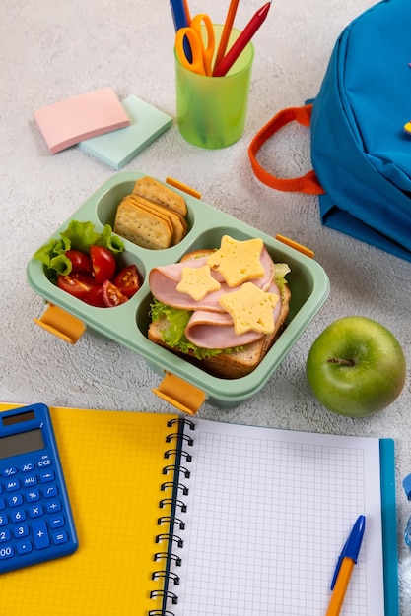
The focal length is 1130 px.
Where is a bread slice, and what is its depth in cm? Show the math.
Position in the image: (227, 358)
Edges: (149, 338), (273, 343)
Size in the image = √((273 - 149)² + (343 - 338)²) = 124 px
True size ≈ 9.5 cm
Distance = focal length × true size / size in the image = 1130 × 9.5 / 124 = 86.6 cm
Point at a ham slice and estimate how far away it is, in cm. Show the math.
Position in the image: (209, 307)
Edges: (150, 288), (277, 318)
Size in the image = √((277 - 150)² + (318 - 288)²) = 130 px
True size ≈ 9.9 cm
Distance = focal length × true size / size in the image = 1130 × 9.9 / 130 = 86.1 cm
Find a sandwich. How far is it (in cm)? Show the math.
Position in the image: (220, 306)
Edges: (148, 336), (289, 271)
Size in the image = √((289 - 148)² + (336 - 271)²) = 155 px
True size ≈ 11.8 cm
Distance = focal length × true size / size in the image = 1130 × 11.8 / 155 = 86.0 cm
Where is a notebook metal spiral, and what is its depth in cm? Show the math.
Position in the image: (172, 516)
Edges: (163, 614), (182, 417)
Size in the image = √((182 - 163)² + (614 - 417)²) = 198 px
True size ≈ 15.0 cm
Distance = focal length × true size / size in the image = 1130 × 15.0 / 198 = 85.6 cm
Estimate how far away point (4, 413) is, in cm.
87.3
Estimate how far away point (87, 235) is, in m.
0.896
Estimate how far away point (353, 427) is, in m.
0.890
